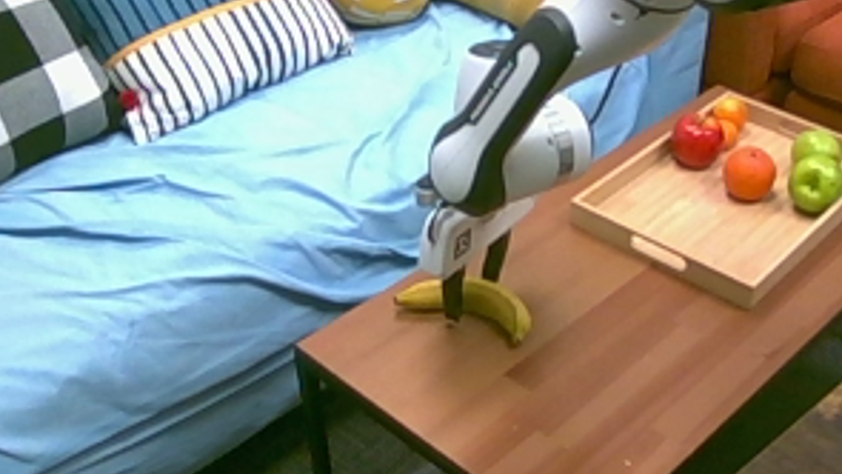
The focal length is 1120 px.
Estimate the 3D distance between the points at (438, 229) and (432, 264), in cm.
4.3
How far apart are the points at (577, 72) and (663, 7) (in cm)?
9.8
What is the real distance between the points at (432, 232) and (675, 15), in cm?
38.7
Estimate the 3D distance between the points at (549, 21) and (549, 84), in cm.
5.7
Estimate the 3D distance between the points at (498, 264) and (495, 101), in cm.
36.8
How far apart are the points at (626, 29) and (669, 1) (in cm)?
4.8
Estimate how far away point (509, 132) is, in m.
1.06
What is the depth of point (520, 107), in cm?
104.5
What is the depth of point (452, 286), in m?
1.32
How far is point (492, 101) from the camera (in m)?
1.07
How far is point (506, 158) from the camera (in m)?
1.08
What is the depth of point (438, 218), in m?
1.23
